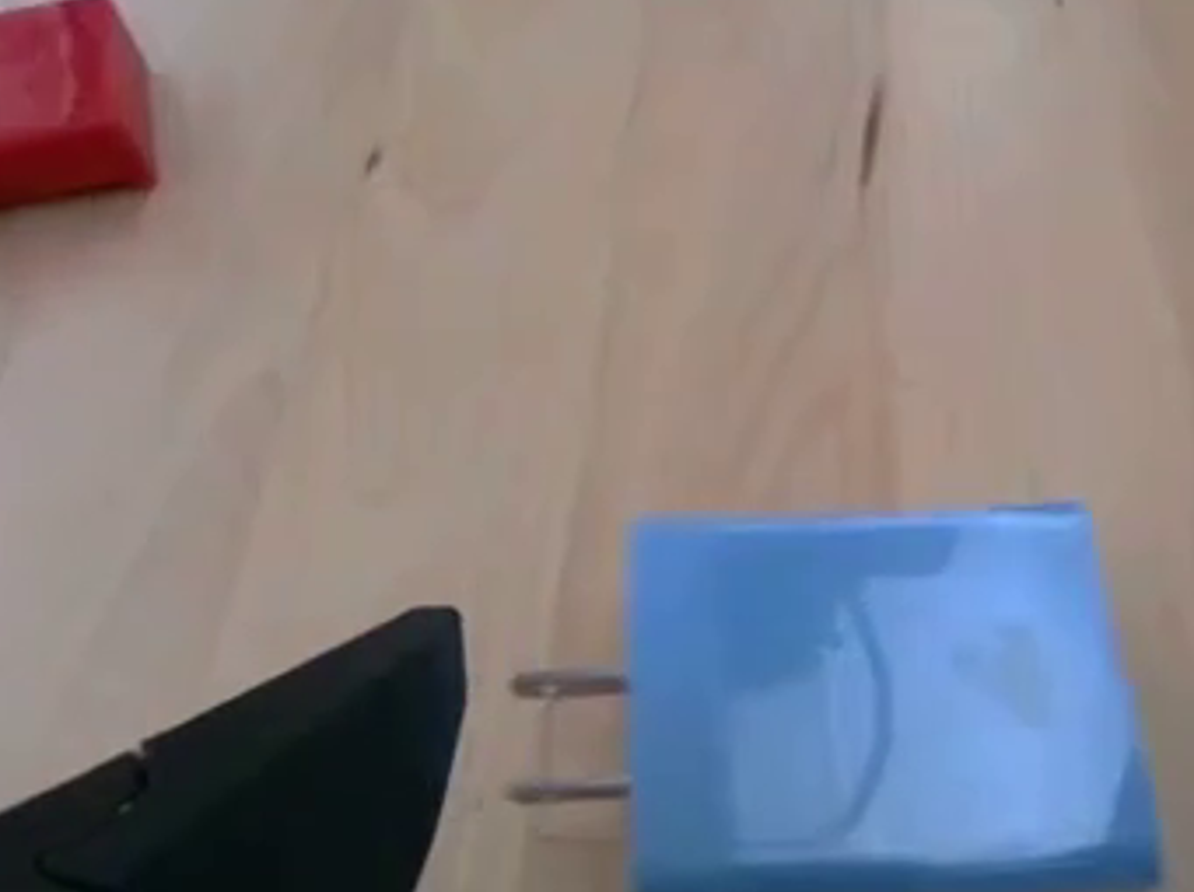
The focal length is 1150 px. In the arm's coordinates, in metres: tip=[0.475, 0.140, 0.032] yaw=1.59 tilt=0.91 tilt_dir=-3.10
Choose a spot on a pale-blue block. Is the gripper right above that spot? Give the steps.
Pale-blue block: pixel (891, 711)
Going straight down, the gripper lands at: (860, 717)
Gap right in the image ≈ 0.003 m
Gap up in the image ≈ 0.001 m
Image right, in the arm's axes = (cos(yaw), sin(yaw)) = (cos(1.59), sin(1.59)) = (-0.019, 1.000)
Image up, in the arm's axes = (-sin(yaw), cos(yaw)) = (-1.000, -0.019)
Move = gap right * image right + gap up * image up = 0.003 * (-0.019, 1.000) + 0.001 * (-1.000, -0.019) = (-0.001, 0.003) m
New position = tip + move = (0.475, 0.140) + (-0.001, 0.003) = (0.474, 0.143) m
Distance to move = sqrt((-0.001)^2 + 0.003^2) = 0.003 m
Lined up (within 0.02 m)? 0.003 < 0.02, so yes
